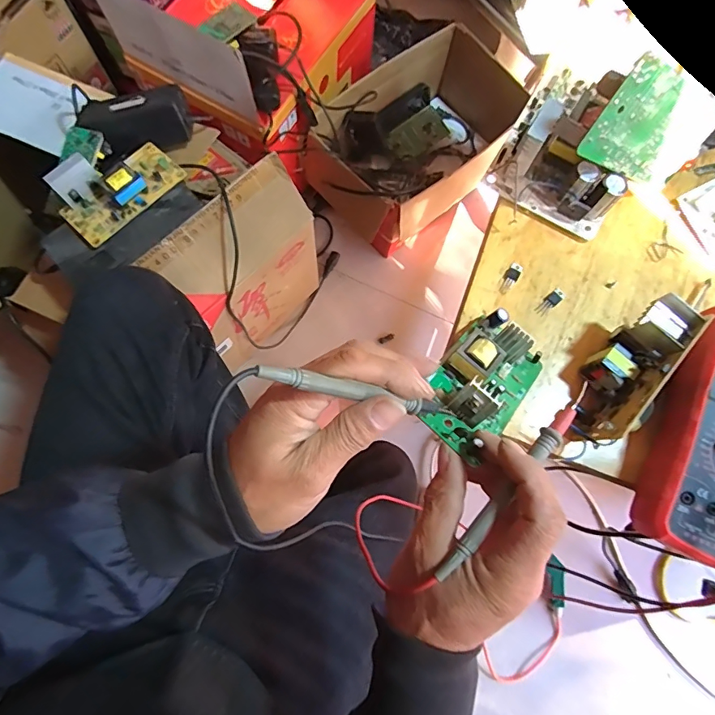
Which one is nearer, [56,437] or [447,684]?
[447,684]

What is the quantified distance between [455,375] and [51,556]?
26.7 centimetres

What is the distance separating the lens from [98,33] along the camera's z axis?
0.879m

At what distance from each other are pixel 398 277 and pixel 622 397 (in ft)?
2.277

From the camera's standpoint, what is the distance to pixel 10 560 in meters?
0.247

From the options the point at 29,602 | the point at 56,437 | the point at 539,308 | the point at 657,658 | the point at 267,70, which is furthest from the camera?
the point at 657,658

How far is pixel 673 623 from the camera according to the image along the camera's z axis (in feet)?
2.716

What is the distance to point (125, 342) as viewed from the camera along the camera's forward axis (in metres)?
0.469

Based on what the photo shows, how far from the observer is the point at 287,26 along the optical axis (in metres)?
0.827

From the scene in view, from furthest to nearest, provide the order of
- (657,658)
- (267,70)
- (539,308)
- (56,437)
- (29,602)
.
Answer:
1. (657,658)
2. (267,70)
3. (56,437)
4. (539,308)
5. (29,602)

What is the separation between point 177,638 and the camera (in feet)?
1.166

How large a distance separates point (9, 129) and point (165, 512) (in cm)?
77.8

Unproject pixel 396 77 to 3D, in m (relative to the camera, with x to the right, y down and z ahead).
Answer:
(0.077, -0.563, 0.912)

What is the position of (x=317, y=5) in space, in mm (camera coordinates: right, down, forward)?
(-74, -651, 839)

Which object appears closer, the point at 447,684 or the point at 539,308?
the point at 447,684

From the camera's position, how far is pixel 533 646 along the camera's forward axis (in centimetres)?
80.4

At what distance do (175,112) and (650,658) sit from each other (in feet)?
3.848

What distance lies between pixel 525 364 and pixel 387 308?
62.6 centimetres

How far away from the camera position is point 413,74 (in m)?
0.930

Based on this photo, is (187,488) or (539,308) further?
(539,308)

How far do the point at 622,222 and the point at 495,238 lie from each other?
0.116 meters

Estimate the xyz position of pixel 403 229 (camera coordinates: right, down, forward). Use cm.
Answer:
(8.8, -24.6, 86.9)

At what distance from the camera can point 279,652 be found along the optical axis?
423mm
